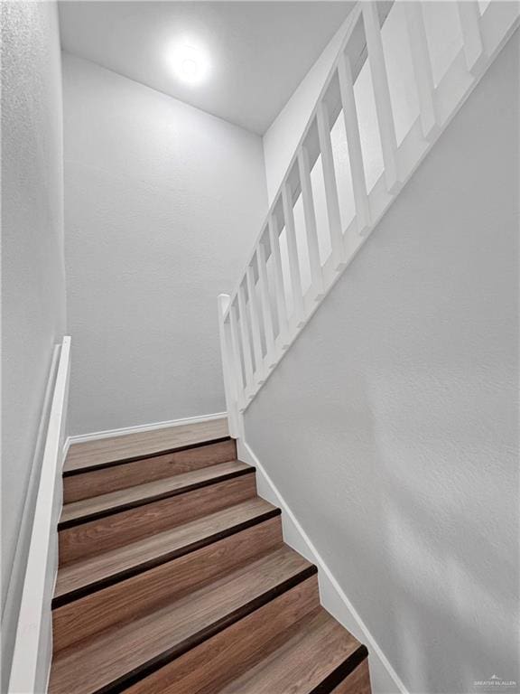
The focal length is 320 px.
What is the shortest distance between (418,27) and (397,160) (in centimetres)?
35

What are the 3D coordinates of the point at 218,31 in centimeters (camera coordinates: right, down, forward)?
(-33, -251, 258)

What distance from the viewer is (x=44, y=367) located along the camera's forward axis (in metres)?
1.22

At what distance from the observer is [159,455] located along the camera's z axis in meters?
1.80

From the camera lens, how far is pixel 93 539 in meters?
1.38

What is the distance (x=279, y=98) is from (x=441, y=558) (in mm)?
3899

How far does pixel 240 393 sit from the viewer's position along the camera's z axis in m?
1.98

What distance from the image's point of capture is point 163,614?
4.05 ft

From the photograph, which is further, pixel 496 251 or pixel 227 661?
pixel 227 661

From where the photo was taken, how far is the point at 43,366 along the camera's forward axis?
3.94 ft

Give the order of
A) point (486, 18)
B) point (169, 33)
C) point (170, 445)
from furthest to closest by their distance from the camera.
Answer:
point (169, 33), point (170, 445), point (486, 18)

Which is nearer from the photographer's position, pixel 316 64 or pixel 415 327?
pixel 415 327

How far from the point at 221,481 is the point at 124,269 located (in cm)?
192

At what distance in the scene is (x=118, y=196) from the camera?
2.77 metres

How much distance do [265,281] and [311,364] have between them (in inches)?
20.7

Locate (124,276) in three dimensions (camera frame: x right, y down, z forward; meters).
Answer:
(-1.14, -0.59, 2.71)

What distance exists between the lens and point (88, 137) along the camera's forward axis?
272cm

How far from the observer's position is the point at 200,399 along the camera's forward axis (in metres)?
2.92

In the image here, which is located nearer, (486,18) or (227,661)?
(486,18)

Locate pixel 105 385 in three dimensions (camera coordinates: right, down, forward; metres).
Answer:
(-1.20, 0.30, 2.52)

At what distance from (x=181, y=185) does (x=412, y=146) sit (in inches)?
102

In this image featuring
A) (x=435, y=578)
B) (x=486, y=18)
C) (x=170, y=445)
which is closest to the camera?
(x=486, y=18)

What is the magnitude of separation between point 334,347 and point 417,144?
734 mm
